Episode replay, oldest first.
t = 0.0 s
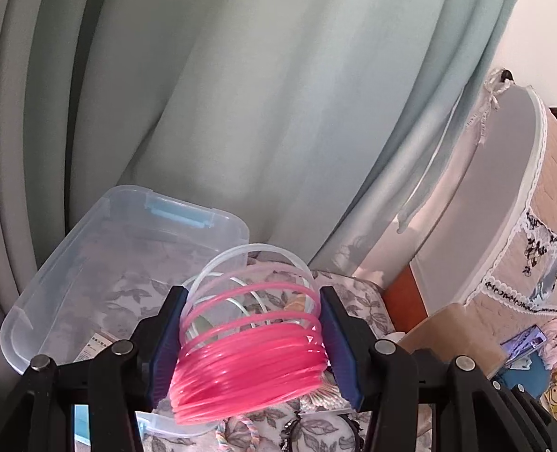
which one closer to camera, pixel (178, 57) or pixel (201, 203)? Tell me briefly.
Pixel (178, 57) is closer to the camera.

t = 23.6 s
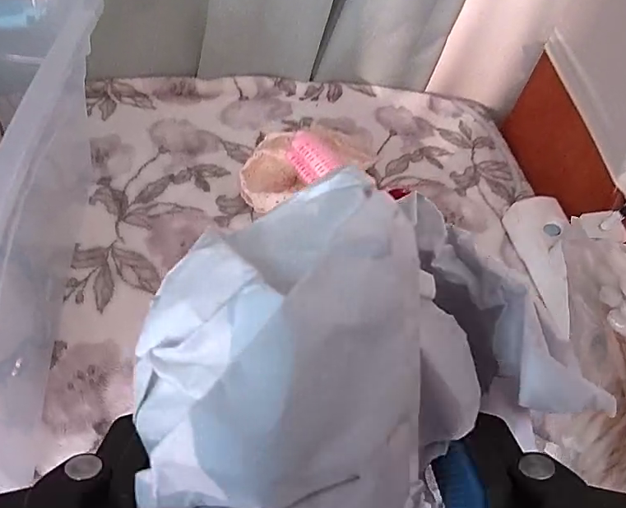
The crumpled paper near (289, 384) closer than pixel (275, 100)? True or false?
true

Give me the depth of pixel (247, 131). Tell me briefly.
43.5 centimeters from the camera.

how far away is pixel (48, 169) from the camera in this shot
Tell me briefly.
Around 24.7 centimeters.

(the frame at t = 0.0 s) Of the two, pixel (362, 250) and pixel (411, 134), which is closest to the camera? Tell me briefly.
Pretty sure it's pixel (411, 134).

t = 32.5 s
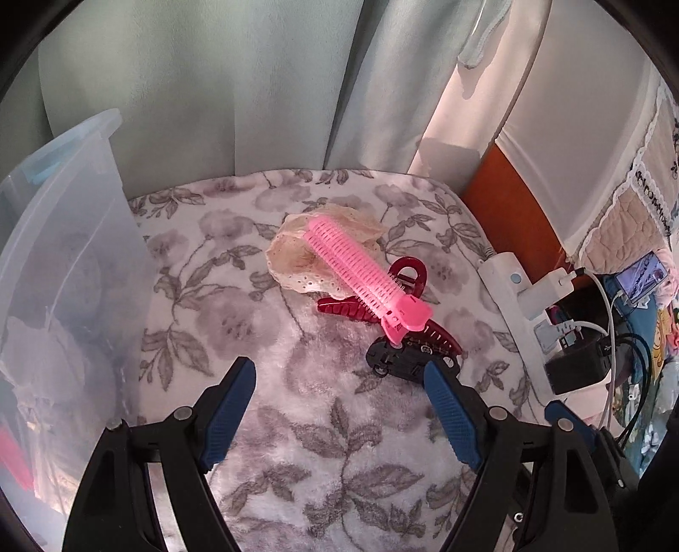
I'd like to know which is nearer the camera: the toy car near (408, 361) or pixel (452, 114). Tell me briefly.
The toy car near (408, 361) is nearer the lens.

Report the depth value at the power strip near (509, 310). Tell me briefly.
Depth: 23.4 centimeters.

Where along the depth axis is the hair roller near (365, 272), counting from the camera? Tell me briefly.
Looks like 17.2 centimeters.

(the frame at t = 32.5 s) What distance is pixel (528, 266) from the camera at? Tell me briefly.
The camera is 25.0 centimeters from pixel (528, 266).

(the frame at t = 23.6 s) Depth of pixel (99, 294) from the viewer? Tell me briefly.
Approximately 31.9 centimeters.

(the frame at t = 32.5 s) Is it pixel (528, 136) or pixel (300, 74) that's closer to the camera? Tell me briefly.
Pretty sure it's pixel (300, 74).

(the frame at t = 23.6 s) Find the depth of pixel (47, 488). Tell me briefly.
Close to 7.0 centimeters.

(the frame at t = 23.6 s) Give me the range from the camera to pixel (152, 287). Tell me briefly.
Approximately 33.0 centimeters.

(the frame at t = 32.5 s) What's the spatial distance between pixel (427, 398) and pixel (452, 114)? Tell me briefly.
Around 34.9 centimeters, point to point.

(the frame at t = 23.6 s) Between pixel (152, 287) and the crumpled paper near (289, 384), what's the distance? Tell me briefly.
It comes to 28.1 centimeters.

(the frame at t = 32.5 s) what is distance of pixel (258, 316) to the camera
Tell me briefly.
Roughly 20.9 centimeters from the viewpoint.

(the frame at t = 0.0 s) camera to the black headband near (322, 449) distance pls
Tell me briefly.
I'd estimate 31.2 centimeters.

